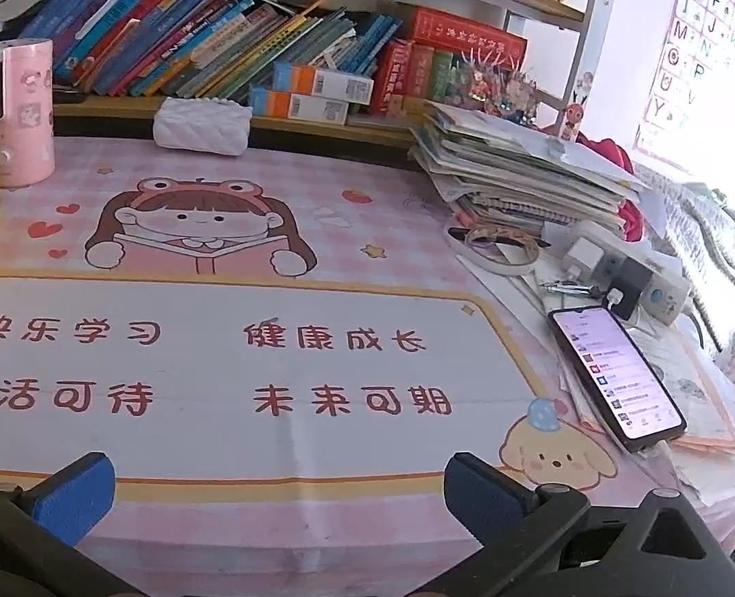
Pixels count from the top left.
- For the log: distance between point x=196, y=536 and point x=199, y=459?
A. 0.048 metres
B. 0.100 metres
- A. 0.048 metres
- Is point x=375, y=178 more in the foreground than point x=196, y=536?
A. Yes
B. No
- B. No
- What's the spatial distance between point x=264, y=81 and point x=270, y=170?
A. 0.067 metres
B. 0.191 metres
C. 0.113 metres
D. 0.040 metres
- B. 0.191 metres
- I'd like the distance from the camera to point x=264, y=81.
A. 0.711 metres
B. 0.379 metres
- A. 0.711 metres
